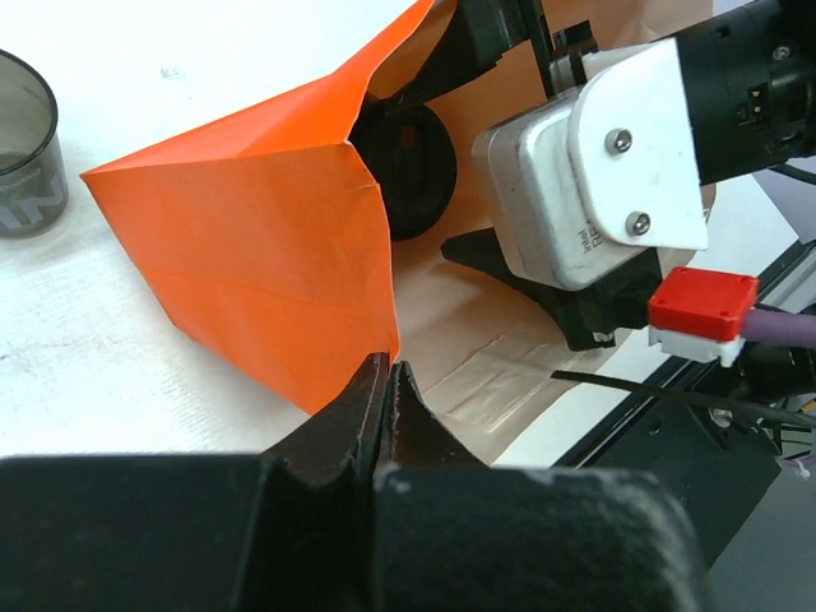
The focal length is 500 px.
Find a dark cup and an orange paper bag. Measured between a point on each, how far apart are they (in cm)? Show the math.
Dark cup: at (32, 171), depth ≈ 26.9 cm
Orange paper bag: at (250, 222), depth ≈ 15.8 cm
Gap in the image plane ≈ 16.1 cm
Depth gap = 26.9 − 15.8 = 11.1 cm
Total distance = √(gap in the image plane² + depth gap²) = √(16.1² + 11.1²) = 19.6 cm
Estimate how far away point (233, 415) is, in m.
0.34
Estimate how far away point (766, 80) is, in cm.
15.1
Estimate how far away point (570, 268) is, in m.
0.11
